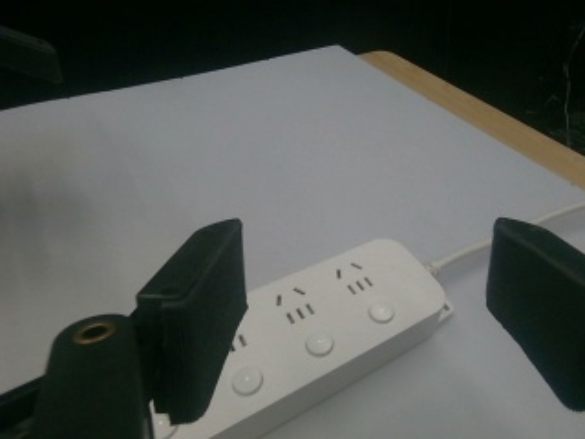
Please determine how far apart point 353,196 and the strip at 340,321 are. I need it in centimeters.
Answer:
15.4 centimetres
